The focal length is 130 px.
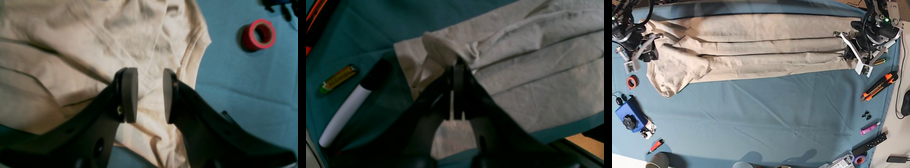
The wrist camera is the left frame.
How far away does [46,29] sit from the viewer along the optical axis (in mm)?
149

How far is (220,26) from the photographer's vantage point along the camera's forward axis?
19.2 cm

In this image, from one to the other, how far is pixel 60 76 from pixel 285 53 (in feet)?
1.103

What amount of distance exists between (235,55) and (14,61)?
303mm

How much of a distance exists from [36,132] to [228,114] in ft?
0.850

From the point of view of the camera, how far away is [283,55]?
203mm

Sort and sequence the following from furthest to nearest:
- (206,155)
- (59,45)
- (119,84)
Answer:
(59,45) → (119,84) → (206,155)

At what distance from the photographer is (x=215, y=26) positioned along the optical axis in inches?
7.49

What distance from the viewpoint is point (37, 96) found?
0.157m

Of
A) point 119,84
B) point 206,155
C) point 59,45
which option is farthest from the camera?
point 59,45

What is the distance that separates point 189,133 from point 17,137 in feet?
0.692

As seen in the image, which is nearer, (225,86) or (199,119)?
(199,119)

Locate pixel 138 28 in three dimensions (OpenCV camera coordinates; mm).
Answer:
(-14, -72, 164)

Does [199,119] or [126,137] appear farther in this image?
[126,137]

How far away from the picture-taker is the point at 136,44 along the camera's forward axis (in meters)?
0.162

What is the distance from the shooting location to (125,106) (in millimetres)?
88

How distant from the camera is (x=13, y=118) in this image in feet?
0.512

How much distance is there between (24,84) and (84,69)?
7.6 centimetres

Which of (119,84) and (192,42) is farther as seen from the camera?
(192,42)

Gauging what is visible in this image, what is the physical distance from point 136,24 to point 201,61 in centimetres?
10.3

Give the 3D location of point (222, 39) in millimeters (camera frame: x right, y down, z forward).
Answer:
(110, -67, 191)

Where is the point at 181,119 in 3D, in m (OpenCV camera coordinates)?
(0.022, 0.023, 0.083)

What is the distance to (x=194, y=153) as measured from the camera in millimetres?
71
